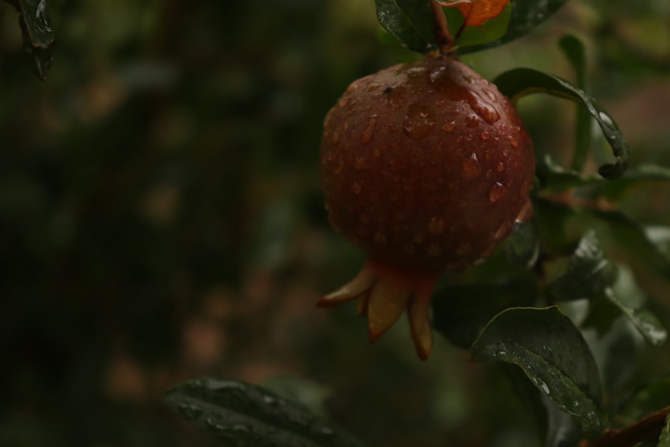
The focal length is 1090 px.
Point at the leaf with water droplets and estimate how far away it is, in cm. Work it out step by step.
Position in the image: (548, 360)
Opposite edges: (497, 315), (606, 419)
Span in the image = √((606 − 497)² + (419 − 315)²) = 151 px
Real span ≈ 4.7 cm
Depth = focal length × real span / span in the image = 1090 × 4.7 / 151 = 33.9 cm
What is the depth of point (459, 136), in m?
0.328
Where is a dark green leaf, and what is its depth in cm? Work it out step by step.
Position in the image: (581, 113)
Opposite edges: (573, 35), (583, 168)
Span in the image = √((583 − 573)² + (168 − 35)²) = 133 px
Real span ≈ 5.2 cm
Depth = focal length × real span / span in the image = 1090 × 5.2 / 133 = 42.6 cm
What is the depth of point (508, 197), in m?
0.340
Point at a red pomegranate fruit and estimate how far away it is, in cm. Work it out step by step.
Position in the image: (420, 184)
Opposite edges: (374, 340), (449, 58)
Span in the image = √((449 − 374)² + (340 − 58)²) = 292 px
Real span ≈ 9.0 cm
Depth = focal length × real span / span in the image = 1090 × 9.0 / 292 = 33.6 cm
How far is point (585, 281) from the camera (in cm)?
37.7
